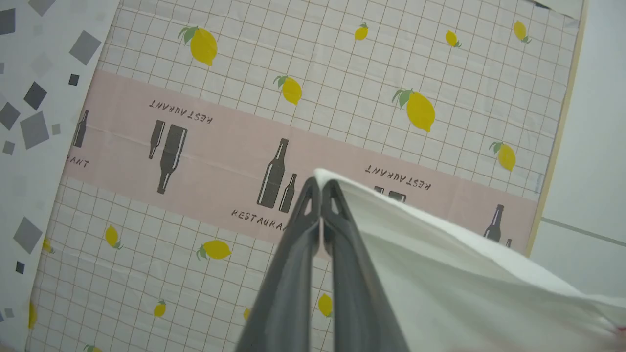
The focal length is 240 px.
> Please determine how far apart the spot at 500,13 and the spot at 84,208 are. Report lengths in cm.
122.1 centimetres.
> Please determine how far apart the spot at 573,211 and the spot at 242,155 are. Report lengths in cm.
87.7 centimetres.
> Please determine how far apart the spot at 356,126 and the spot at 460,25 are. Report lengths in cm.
38.3 centimetres.
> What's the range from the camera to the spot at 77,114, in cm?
57.2 centimetres.
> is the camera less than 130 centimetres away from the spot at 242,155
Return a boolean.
True
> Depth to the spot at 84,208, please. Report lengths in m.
0.611 metres.
